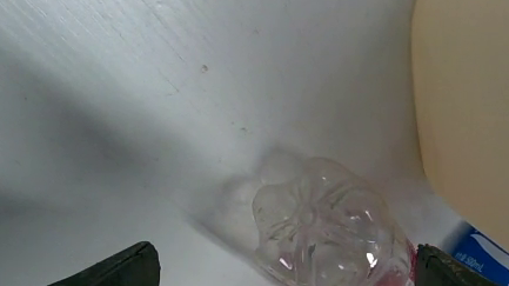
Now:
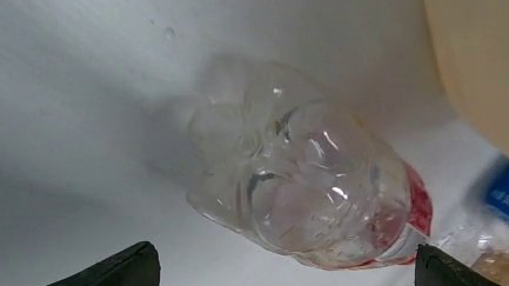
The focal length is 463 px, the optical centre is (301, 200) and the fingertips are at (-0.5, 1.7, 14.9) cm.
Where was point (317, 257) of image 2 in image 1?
out of view
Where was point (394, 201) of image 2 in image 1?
[401, 262]
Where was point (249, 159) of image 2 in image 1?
[308, 229]
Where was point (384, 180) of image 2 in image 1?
[396, 245]
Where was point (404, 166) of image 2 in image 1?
[404, 234]
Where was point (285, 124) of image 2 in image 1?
[337, 204]
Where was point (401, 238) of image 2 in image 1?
out of view
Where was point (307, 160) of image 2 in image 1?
[352, 231]
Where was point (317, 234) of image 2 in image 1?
out of view
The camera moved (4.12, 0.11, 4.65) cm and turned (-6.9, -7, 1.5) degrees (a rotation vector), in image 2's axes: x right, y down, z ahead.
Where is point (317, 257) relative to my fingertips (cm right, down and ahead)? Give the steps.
In image 1: out of view, so can't triangulate
Estimated depth ≈ 16.3 cm
Right of the camera = (x − centre x) × depth ÷ focal length = (317 − 301) × 16.3 ÷ 463 = 0.6 cm
Down from the camera = (y − centre y) × depth ÷ focal length = (257 − 200) × 16.3 ÷ 463 = 2.0 cm
Offset = (right, down, depth) − fingertips = (0.6, 2.0, 16.3) − (-0.5, 1.7, 14.9) = (1.1, 0.3, 1.4) cm
Is that point where the fingertips would close? maybe
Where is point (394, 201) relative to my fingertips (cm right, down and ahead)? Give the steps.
In image 1: (401, 262)
Lens distortion: small
Without the rotation = (401, 262) rotated by (6.9, 7, -1.5) degrees = (462, 204)
Parallax in x = 462 − 394 = 68 px
Pixels from centre = 462 − 301 = 161 px
Depth = (focal length × move right − pixels from centre × move ahead) ÷ parallax = (463 × 4.12 − 161 × 4.65) ÷ 68 = (1907.56 − 748.65) ÷ 68 = 1158.91 ÷ 68 = 17.0 cm
Right of the camera = (x − centre x) × depth ÷ focal length = (394 − 301) × 17.0 ÷ 463 = 3.4 cm
Down from the camera = (y − centre y) × depth ÷ focal length = (201 − 200) × 17.0 ÷ 463 = 0.0 cm
Offset = (right, down, depth) − fingertips = (3.4, 0.0, 17.0) − (-0.5, 1.7, 14.9) = (3.9, -1.7, 2.1) cm
Is that point where the fingertips would close? no
